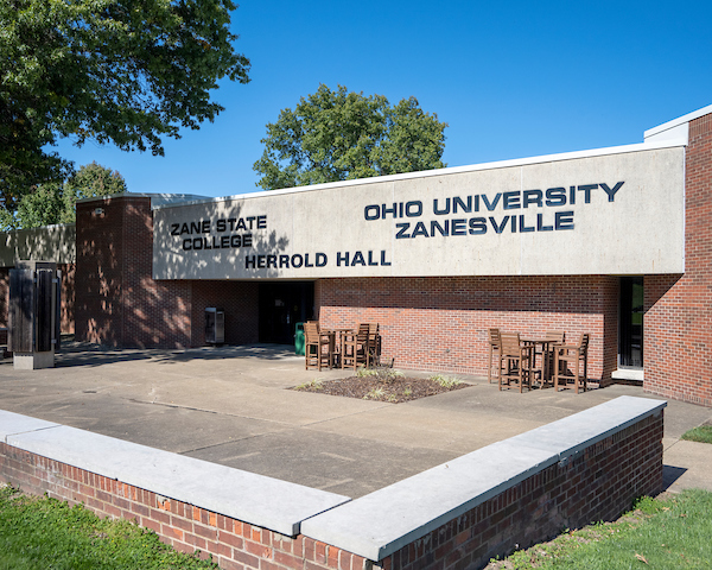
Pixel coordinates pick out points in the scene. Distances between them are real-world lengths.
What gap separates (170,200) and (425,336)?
11522 millimetres

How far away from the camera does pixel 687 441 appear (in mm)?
9047

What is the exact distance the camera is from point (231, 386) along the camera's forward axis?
1305 centimetres

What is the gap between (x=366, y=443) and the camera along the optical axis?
7879 mm

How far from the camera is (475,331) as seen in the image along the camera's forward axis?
15461mm

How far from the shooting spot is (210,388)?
12734 mm

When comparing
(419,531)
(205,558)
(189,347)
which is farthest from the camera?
(189,347)

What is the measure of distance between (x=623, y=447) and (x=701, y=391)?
7240 millimetres

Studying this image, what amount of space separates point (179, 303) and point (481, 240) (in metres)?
12.2

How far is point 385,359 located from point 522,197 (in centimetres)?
611

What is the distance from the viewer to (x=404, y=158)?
39250mm

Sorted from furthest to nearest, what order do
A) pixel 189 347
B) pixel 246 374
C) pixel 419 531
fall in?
pixel 189 347 > pixel 246 374 > pixel 419 531

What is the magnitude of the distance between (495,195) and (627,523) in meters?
9.71

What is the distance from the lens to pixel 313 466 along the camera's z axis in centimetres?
671

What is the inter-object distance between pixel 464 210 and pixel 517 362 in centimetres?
396

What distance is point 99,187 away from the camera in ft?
155

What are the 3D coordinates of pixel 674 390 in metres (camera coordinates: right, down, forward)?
(6.80, 2.24, 12.57)

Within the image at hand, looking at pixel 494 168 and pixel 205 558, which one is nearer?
pixel 205 558

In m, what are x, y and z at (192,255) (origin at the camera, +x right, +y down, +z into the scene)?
(-5.77, -1.03, 20.83)

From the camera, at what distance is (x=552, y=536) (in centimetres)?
489

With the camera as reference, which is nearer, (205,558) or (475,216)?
(205,558)

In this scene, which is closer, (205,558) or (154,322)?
(205,558)

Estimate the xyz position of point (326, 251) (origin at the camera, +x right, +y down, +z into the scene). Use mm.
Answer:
(-852, -991, 17266)
